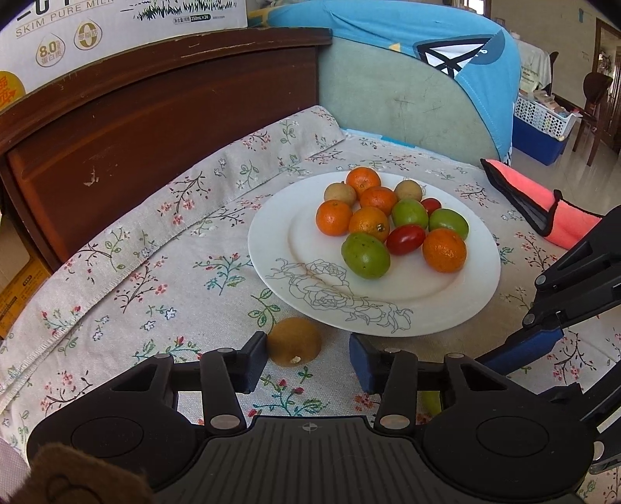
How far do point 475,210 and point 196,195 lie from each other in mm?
288

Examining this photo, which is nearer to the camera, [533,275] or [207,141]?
[533,275]

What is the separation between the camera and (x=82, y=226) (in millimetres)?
200

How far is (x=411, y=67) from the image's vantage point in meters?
0.33

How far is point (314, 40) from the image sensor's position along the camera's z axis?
1.083 feet

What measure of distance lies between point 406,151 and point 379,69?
13.9cm

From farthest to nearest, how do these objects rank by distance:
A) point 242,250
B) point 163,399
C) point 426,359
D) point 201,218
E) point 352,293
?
point 201,218 → point 242,250 → point 352,293 → point 426,359 → point 163,399

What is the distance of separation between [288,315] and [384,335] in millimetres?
64

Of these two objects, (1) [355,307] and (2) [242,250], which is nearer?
(1) [355,307]

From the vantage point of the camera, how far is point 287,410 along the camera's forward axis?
14.3 centimetres

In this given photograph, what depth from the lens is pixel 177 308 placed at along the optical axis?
191mm

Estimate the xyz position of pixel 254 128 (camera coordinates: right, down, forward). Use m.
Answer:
(-0.073, -0.180, 0.339)

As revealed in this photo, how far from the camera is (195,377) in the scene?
94mm

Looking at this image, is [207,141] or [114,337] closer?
[114,337]

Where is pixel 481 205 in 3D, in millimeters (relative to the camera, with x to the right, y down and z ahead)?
(191, -70, 280)

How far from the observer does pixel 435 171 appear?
350 mm

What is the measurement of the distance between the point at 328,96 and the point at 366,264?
1.266ft

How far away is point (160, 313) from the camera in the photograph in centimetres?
18.8

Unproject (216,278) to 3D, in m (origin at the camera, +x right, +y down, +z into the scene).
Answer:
(-0.071, 0.008, 0.210)

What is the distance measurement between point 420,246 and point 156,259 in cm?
22.6

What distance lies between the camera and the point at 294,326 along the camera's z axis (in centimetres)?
15.5

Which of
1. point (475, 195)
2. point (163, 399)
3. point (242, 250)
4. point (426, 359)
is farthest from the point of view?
point (475, 195)

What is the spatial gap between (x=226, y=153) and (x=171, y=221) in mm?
101
